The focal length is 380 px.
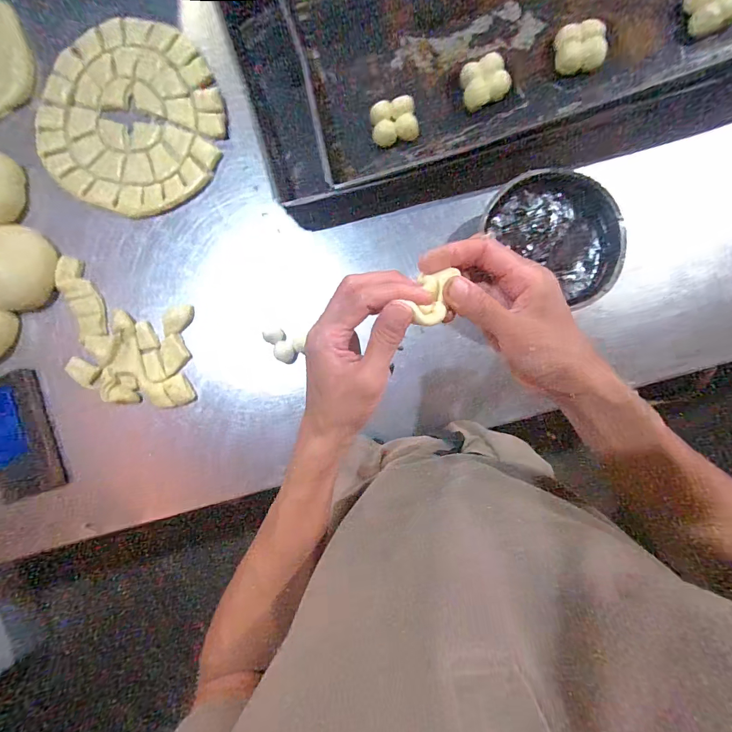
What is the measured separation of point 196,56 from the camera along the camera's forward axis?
1.940ft

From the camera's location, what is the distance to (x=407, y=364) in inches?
23.54

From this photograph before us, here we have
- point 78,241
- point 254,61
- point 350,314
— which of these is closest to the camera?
point 350,314

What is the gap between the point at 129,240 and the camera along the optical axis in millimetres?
594

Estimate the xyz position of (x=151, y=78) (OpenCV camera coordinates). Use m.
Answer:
(-0.330, -0.442, 0.596)

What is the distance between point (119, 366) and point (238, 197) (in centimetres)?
32.3

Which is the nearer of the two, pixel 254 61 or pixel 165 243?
pixel 254 61

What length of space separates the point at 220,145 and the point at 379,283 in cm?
50.3

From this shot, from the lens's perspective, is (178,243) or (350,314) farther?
(178,243)

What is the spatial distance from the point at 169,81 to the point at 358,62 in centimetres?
29.3

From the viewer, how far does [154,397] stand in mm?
586

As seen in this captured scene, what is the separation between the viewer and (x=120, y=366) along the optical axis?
1.933 ft

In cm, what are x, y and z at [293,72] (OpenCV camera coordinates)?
(-10.2, -41.0, 54.0)

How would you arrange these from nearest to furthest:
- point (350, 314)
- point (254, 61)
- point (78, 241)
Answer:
point (350, 314), point (254, 61), point (78, 241)

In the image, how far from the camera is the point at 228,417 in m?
0.598

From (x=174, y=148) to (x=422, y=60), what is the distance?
405mm

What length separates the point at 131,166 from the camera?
0.605 m

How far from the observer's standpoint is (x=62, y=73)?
0.606m

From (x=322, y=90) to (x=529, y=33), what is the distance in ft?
1.017

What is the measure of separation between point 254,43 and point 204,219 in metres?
0.243

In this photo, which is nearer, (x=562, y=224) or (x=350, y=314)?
(x=350, y=314)

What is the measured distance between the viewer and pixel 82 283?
596mm

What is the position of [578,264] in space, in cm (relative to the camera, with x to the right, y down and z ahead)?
(30.0, -14.4, 53.3)
